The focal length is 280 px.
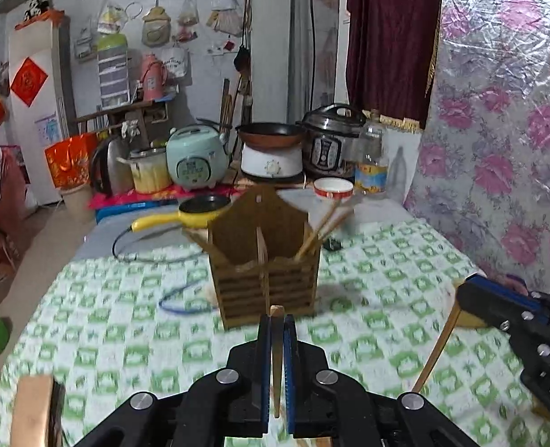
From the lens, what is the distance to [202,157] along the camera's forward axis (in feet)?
2.824

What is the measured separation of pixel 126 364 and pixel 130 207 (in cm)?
69.7

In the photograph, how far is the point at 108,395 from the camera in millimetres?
263

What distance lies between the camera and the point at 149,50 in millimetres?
1794

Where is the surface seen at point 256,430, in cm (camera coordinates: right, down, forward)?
(-0.5, 5.3, 5.7)

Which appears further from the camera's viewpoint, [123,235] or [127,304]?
[123,235]

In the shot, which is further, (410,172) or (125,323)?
(410,172)

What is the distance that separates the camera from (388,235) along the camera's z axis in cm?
63.1

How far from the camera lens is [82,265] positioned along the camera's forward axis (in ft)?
1.809

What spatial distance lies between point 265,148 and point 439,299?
0.697 m

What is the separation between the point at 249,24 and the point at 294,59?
0.493m

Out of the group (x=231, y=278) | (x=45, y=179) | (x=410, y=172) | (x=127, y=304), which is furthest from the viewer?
(x=45, y=179)

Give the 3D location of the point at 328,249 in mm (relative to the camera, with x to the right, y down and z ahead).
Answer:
(114, 55, 582)

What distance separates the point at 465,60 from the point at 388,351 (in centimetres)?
69.7

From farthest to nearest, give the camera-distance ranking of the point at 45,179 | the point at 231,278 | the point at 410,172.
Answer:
the point at 45,179
the point at 410,172
the point at 231,278

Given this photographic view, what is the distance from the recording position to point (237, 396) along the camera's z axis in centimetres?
6.6

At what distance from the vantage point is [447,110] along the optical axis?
59.6cm

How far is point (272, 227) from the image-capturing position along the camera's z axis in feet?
1.286

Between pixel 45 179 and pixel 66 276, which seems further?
pixel 45 179

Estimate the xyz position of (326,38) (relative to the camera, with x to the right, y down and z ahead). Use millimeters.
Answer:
(429, -1605, 1965)

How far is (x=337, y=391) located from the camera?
0.209 feet

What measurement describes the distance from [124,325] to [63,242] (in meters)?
1.587

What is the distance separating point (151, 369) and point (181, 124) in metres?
2.307
